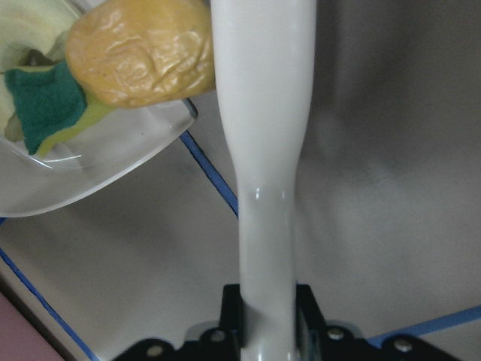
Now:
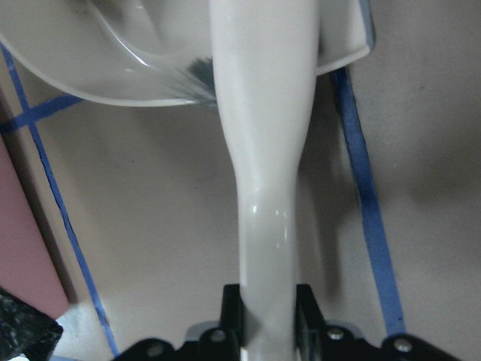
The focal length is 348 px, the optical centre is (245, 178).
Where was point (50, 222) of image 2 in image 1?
[32, 308]
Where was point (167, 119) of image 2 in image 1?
[89, 201]
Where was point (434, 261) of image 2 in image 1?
[296, 238]
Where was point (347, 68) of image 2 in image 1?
[190, 133]
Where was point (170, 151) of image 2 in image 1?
[101, 223]
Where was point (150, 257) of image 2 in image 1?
[118, 306]
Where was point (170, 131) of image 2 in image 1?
[95, 209]
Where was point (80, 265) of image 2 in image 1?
[68, 334]
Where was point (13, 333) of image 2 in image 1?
out of view
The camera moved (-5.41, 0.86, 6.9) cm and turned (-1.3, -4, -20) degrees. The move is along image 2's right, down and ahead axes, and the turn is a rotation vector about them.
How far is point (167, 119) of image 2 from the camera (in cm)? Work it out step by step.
In image 1: (89, 201)
Lens distortion: small
With the camera's turn undone = (89, 201) rotated by (1.3, 4, 20) degrees = (120, 144)
Shift in x = 120 − 167 = -47 px
Pixels from centre = 120 − 245 = -125 px
Depth = (focal length × move right − pixels from centre × move ahead) ÷ shift = (348 × (-5.41) − (-125) × 6.9) ÷ (-47) = (-1882.68 − (-862.5)) ÷ (-47) = -1020.18 ÷ (-47) = 21.7 cm
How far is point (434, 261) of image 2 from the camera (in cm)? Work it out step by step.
In image 1: (296, 238)
Lens distortion: small
With the camera's turn undone = (296, 238) rotated by (1.3, 4, 20) degrees = (298, 249)
Shift in x = 298 − 434 = -136 px
Pixels from centre = 298 − 245 = 53 px
Depth = (focal length × move right − pixels from centre × move ahead) ÷ shift = (348 × (-5.41) − 53 × 6.9) ÷ (-136) = (-1882.68 − 365.7) ÷ (-136) = -2248.38 ÷ (-136) = 16.5 cm
